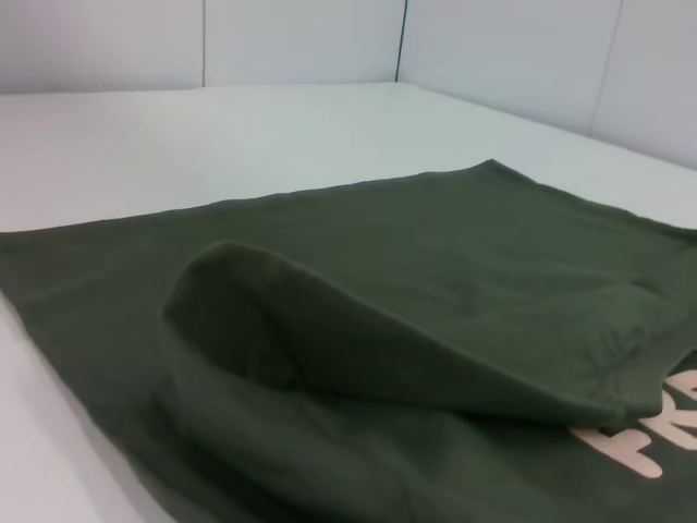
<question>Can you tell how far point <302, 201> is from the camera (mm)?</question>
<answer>573 mm</answer>
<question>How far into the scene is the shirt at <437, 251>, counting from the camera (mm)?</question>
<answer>500 mm</answer>
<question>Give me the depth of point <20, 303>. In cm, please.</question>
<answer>37.1 cm</answer>
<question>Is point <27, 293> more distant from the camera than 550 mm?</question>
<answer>no</answer>
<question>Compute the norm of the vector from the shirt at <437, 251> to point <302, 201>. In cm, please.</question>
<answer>13.7 cm</answer>
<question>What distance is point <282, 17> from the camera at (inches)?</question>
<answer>39.8 in</answer>
